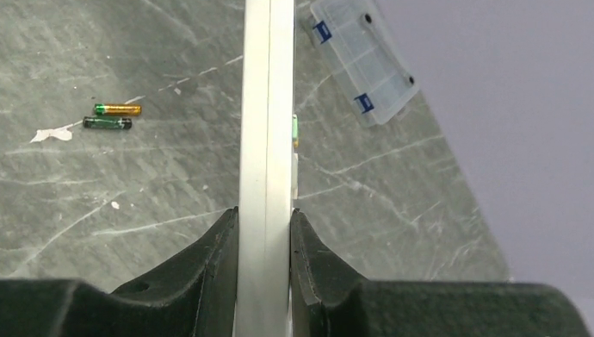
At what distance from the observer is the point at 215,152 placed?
0.423m

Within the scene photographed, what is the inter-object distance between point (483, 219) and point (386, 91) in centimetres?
36.3

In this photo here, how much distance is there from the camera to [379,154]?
1.965 ft

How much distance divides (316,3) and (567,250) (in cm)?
61.2

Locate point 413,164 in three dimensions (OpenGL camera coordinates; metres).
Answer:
(0.199, 0.007, -0.650)

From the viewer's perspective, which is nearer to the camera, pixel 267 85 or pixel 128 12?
pixel 267 85

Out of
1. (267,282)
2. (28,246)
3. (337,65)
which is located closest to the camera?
(267,282)

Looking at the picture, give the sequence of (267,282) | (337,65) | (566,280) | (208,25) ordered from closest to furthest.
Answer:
(267,282) → (208,25) → (337,65) → (566,280)

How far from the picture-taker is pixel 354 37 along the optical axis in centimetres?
55.4

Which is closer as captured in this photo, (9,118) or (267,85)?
(267,85)

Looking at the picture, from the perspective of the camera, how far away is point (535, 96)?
60.2cm

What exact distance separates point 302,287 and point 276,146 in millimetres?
69

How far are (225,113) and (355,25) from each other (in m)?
0.256

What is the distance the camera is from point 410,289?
34 millimetres

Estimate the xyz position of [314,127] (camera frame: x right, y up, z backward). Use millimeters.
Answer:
(24, 56, -526)

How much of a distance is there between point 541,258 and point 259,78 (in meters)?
0.777

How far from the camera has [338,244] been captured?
507mm

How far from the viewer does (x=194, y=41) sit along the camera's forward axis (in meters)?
0.437

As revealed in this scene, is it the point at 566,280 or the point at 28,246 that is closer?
the point at 28,246

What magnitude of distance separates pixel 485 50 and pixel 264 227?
61.8cm

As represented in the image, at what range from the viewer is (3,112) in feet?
1.004

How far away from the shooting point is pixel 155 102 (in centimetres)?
39.2

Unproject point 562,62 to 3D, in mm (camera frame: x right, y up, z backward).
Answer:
(387, 155, -560)
